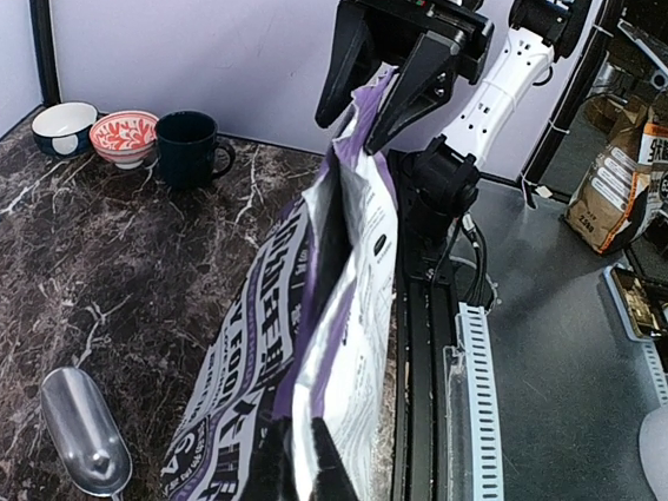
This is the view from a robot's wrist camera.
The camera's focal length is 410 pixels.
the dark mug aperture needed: 9.7 centimeters
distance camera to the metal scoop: 27.7 centimeters
